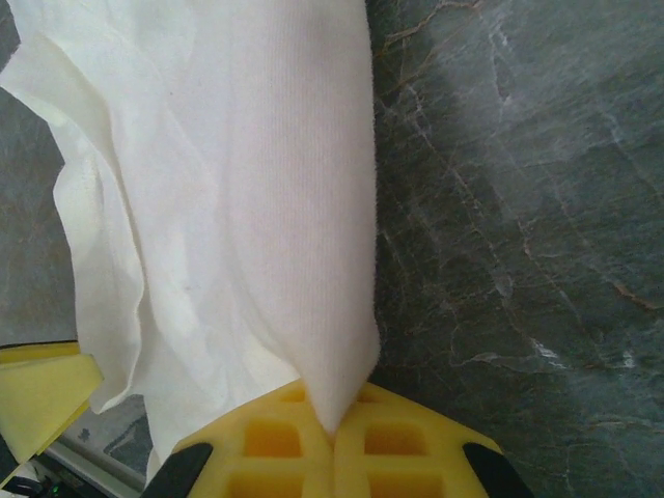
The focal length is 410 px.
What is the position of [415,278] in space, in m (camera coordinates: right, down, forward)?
(0.023, 0.010, 0.119)

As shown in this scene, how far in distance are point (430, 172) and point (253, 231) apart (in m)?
0.054

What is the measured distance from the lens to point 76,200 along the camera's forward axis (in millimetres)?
194

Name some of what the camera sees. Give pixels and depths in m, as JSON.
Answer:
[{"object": "inside-out t-shirt", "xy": [260, 208], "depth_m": 0.076}]

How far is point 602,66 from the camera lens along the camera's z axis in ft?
0.269

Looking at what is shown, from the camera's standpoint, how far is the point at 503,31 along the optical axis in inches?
3.57

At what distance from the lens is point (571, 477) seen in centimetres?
10.6

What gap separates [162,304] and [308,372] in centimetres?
11.9

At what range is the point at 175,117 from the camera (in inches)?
5.47

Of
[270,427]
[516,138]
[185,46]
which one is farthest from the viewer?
[185,46]

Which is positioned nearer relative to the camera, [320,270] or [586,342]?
[320,270]

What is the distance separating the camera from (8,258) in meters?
0.343

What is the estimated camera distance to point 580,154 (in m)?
0.088

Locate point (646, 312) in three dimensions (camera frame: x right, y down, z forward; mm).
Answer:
(68, 15, 88)

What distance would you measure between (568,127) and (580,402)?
0.067 meters

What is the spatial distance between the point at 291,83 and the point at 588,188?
68 mm

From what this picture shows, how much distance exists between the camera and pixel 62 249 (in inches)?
10.53

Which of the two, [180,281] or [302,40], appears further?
[180,281]
